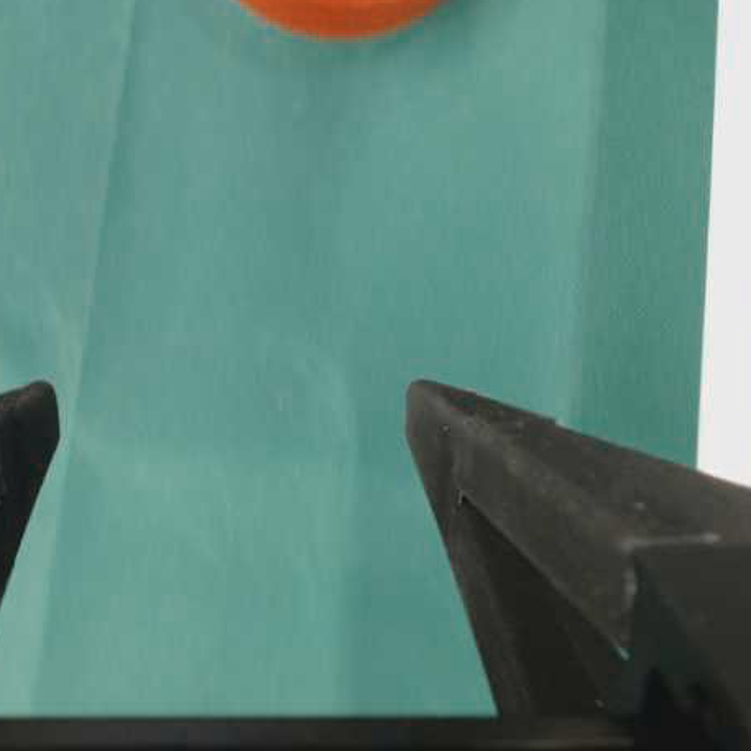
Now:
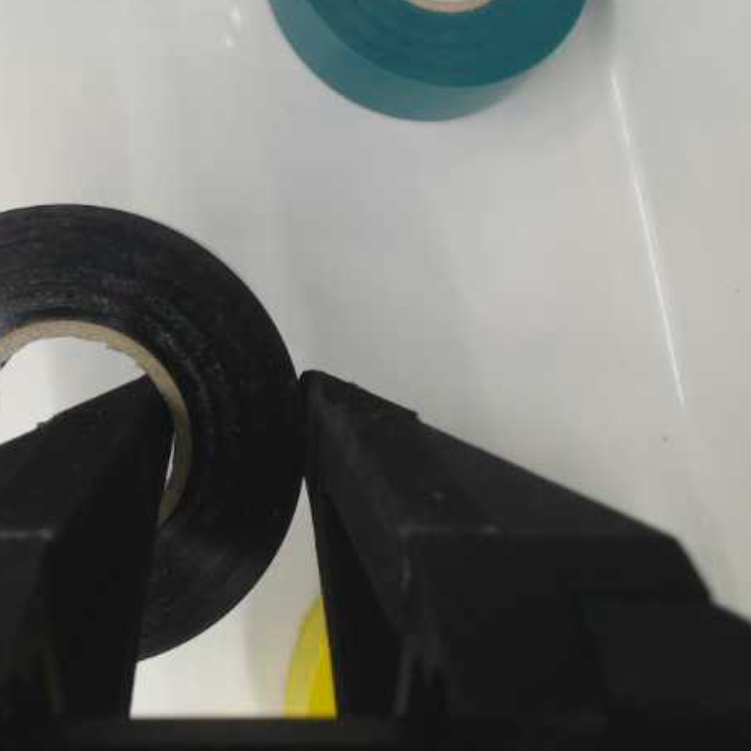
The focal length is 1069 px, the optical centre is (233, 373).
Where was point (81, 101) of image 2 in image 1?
out of view
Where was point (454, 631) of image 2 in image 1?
on the gripper
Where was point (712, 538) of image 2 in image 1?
out of view
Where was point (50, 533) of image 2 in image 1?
on the gripper
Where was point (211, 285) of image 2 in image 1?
out of view
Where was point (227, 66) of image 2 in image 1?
out of view
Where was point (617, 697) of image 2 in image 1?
on the gripper
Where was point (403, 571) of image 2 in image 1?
on the gripper
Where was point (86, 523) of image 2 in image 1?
on the gripper
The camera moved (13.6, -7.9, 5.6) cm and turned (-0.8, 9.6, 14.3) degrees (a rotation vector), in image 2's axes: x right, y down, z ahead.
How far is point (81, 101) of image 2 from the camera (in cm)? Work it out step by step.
Match in image 1: out of view, so can't triangulate
Depth ~ 23.6 cm
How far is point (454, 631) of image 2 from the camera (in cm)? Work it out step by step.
Match in image 1: it moves with the camera, so can't triangulate
Depth ~ 7.9 cm
